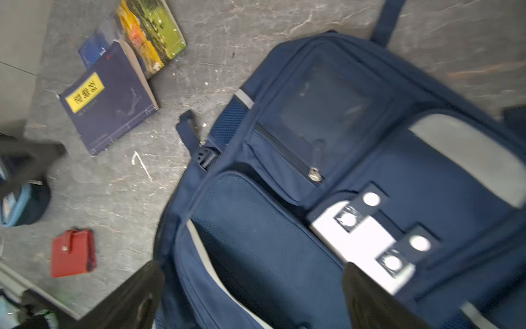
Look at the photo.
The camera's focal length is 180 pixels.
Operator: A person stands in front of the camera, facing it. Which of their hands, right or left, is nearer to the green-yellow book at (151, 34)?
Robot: Right.
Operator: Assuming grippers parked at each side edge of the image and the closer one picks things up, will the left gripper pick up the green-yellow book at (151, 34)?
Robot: Yes.
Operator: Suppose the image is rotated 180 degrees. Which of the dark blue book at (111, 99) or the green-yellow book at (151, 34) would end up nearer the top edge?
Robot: The dark blue book.
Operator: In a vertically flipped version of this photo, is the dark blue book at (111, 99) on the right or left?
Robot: Left.
